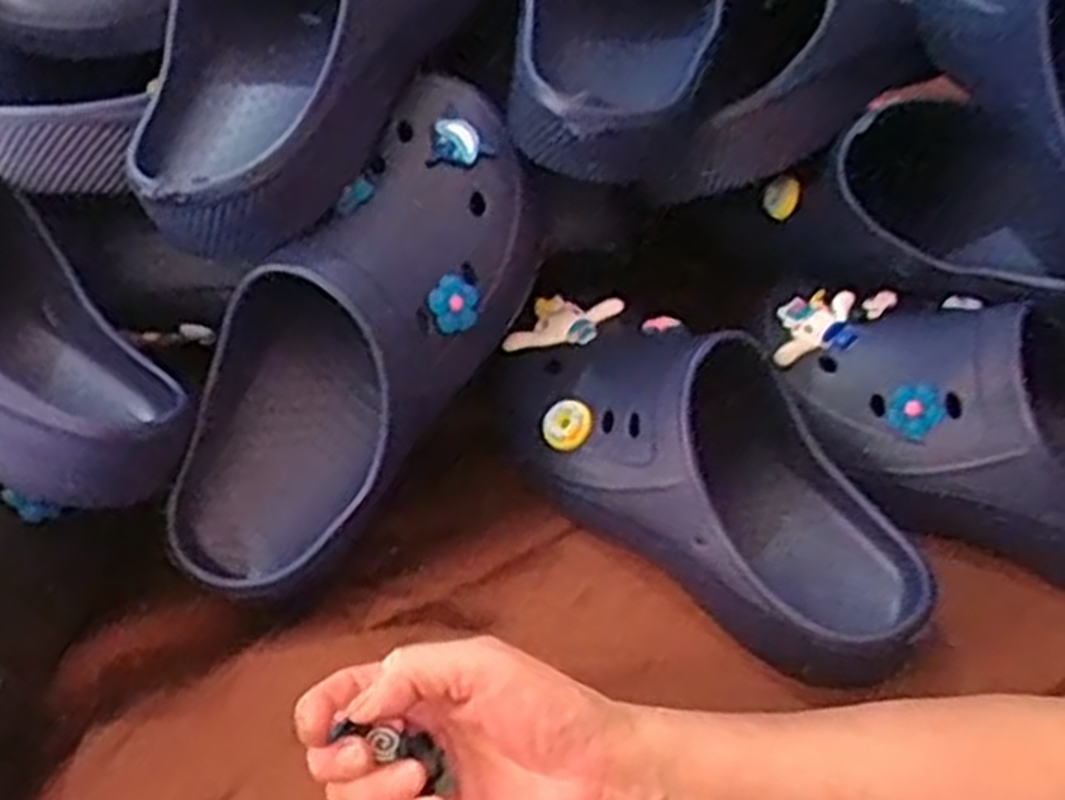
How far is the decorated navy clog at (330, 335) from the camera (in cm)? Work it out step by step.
Edges: (504, 122), (177, 562)
Physical size ≈ 25.3 cm
Apparent size = √((504 - 177)² + (562 - 122)²) = 548 px
Focal length ≈ 1120 px
Depth = focal length × physical size / apparent size = 1120 × 25.3 / 548 = 51.7 cm
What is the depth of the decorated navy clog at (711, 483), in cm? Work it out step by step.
Edges: (500, 355), (904, 659)
Physical size ≈ 23.7 cm
Apparent size = √((904 - 500)² + (659 - 355)²) = 506 px
Depth = focal length × physical size / apparent size = 1120 × 23.7 / 506 = 52.5 cm
